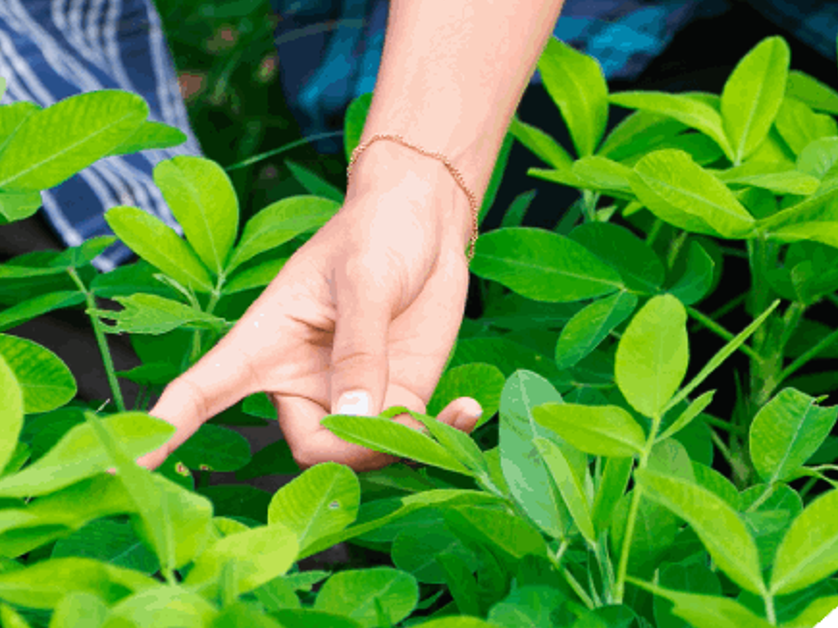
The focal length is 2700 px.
What's the depth of the surface at (243, 357) in this frame (metres)? 1.21 m
What's the depth of the gold chain bracelet in this frame (metres)? 1.30 m
What's the depth of the surface at (484, 51) in this frame (metres)? 1.32 m
What's the depth of the surface at (679, 189) in this frame (metres)? 1.21 m
What's the depth of the surface at (237, 601) in this frame (metres)? 0.99 m
